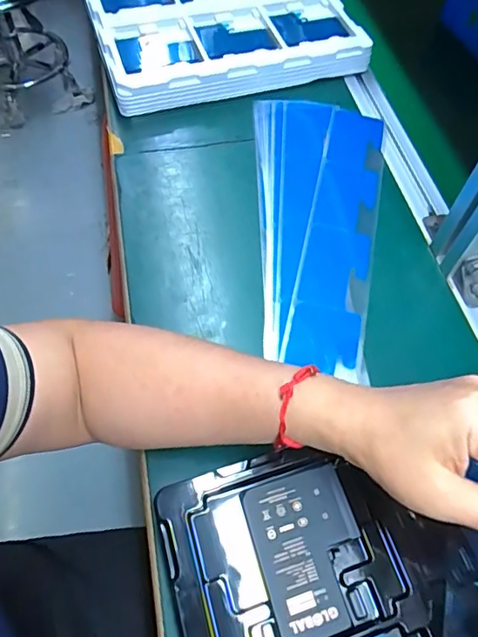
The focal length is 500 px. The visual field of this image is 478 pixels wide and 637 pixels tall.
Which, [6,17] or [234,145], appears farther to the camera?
[6,17]

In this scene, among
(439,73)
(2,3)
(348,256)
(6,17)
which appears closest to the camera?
(348,256)

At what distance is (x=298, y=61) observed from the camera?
566mm

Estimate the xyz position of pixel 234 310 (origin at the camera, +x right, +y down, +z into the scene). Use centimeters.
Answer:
(-0.4, -0.9, 45.3)

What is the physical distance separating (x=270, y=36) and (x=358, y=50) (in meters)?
0.113

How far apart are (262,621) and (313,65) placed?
21.69 inches

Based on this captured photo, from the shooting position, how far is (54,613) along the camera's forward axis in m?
0.450

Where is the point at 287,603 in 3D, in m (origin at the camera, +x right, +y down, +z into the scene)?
(0.029, 0.169, 0.319)

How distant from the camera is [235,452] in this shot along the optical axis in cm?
36.1

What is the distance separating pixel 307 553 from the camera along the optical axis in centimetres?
33.1

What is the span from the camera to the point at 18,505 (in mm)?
956

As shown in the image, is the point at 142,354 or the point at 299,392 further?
the point at 142,354

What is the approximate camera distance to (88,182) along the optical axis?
1.384 metres

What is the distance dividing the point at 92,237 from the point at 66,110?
1.790ft

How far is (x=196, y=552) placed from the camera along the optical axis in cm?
32.5

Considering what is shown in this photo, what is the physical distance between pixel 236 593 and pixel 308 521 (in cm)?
6.1

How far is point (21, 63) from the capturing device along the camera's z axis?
1619 millimetres

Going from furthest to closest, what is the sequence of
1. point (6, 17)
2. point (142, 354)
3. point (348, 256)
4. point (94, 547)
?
point (6, 17) → point (94, 547) → point (348, 256) → point (142, 354)

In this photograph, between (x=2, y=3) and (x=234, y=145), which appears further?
(x=2, y=3)

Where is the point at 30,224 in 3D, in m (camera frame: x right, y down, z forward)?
(-0.580, -0.262, 1.373)

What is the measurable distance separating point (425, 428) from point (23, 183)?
4.746ft

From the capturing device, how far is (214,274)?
47.2 cm

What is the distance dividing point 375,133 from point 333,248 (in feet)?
0.565
